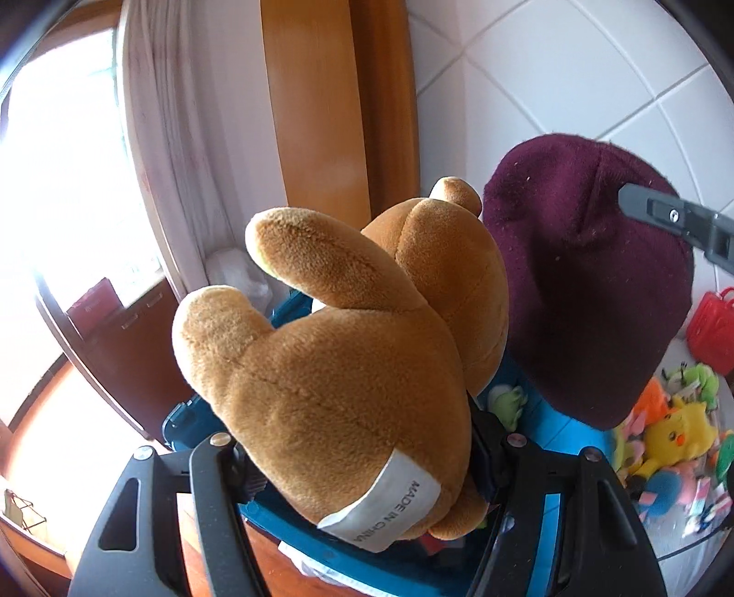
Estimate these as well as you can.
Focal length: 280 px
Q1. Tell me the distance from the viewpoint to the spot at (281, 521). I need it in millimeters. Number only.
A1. 160

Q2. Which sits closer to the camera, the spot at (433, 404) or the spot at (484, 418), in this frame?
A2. spot at (433, 404)

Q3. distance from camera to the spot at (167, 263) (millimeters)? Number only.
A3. 966

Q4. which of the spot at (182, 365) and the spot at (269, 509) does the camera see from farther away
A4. spot at (269, 509)

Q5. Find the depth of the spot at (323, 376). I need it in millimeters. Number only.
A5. 65

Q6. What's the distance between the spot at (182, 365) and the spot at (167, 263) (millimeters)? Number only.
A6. 1211

